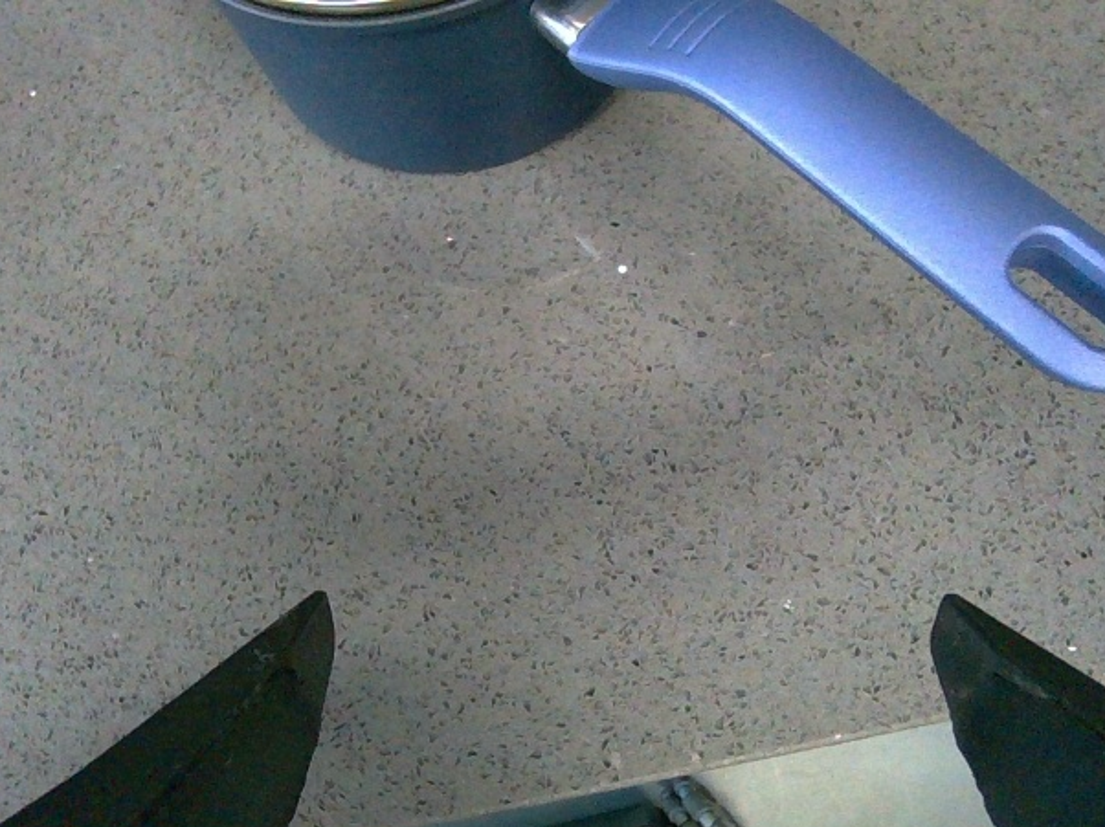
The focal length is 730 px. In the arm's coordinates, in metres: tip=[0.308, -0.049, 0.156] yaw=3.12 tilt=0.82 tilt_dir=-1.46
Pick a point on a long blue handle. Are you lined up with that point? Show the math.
Long blue handle: pixel (920, 184)
Spot straight below the gripper: (640, 642)
Gap right in the picture ≈ 0.066 m
Gap up in the picture ≈ 0.095 m
Picture right, in the arm's axes = (cos(yaw), sin(yaw)) = (cos(3.12), sin(3.12)) = (-1.000, 0.022)
Picture up, in the arm's axes = (-sin(yaw), cos(yaw)) = (-0.022, -1.000)
Move = gap right × picture right + gap up × picture up = 0.066 × (-1.000, 0.022) + 0.095 × (-0.022, -1.000) = (-0.068, -0.094) m
Target = tip + move = (0.308, -0.049) + (-0.068, -0.094) = (0.240, -0.143) m
Length of the move = √((-0.068)² + (-0.094)²) = 0.116 m
Lined up (within 0.02 m)? 0.116 ≥ 0.02, so no
